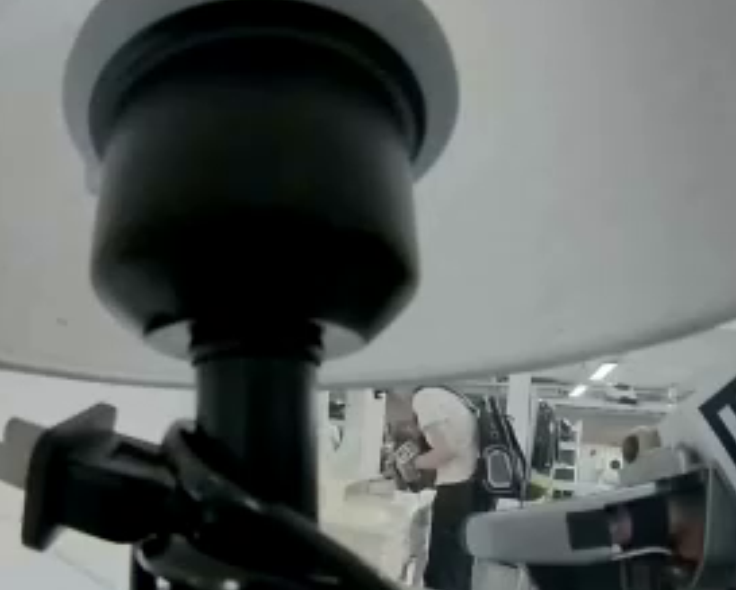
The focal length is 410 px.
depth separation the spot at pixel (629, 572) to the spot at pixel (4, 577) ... 7.2 inches
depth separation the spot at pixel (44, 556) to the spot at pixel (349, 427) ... 59.8 inches
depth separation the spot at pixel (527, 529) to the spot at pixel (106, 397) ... 20.9 inches
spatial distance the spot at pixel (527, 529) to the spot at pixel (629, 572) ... 3.2 inches
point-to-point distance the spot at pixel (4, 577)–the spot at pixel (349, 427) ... 67.9 inches
